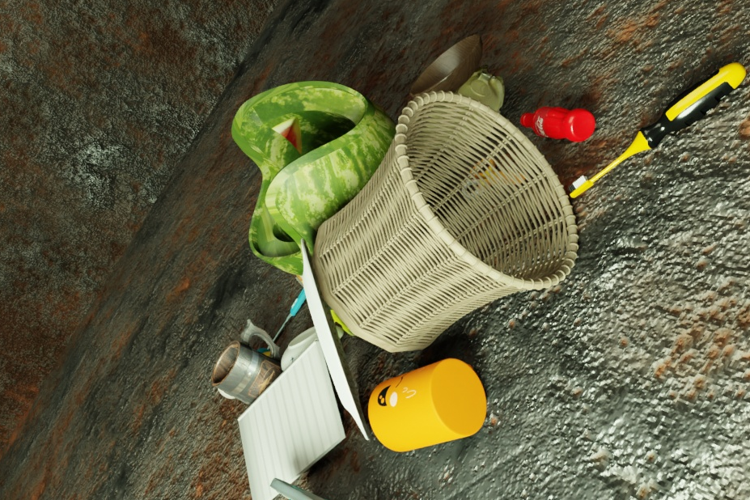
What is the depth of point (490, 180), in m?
0.933
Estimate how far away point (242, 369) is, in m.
1.176
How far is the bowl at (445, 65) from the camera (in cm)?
99.0
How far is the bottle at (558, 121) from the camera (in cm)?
87.6
